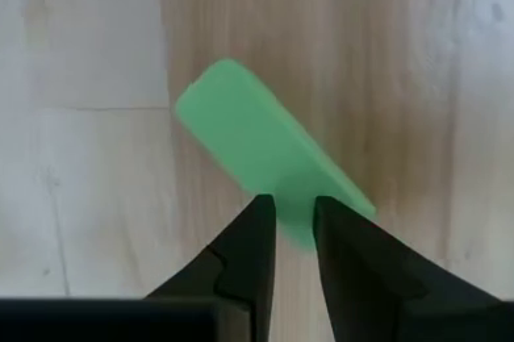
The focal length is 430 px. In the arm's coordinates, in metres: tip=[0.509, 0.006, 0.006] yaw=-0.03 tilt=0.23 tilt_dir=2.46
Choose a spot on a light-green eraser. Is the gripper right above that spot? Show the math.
Light-green eraser: pixel (262, 146)
Spot straight below the gripper: (297, 207)
Offset right in the picture ≈ -0.010 m
Offset up in the picture ≈ 0.017 m
Picture right, in the arm's axes = (cos(yaw), sin(yaw)) = (cos(-0.03), sin(-0.03)) = (1.000, -0.030)
Picture up, in the arm's axes = (-sin(yaw), cos(yaw)) = (0.030, 1.000)
Move = offset right × picture right + offset up × picture up = -0.010 × (1.000, -0.030) + 0.017 × (0.030, 1.000) = (-0.009, 0.017) m
New position = tip + move = (0.509, 0.006) + (-0.009, 0.017) = (0.500, 0.023) m
Length of the move = √((-0.009)² + 0.017²) = 0.019 m
Lined up (within 0.02 m)? 0.019 < 0.02, so yes
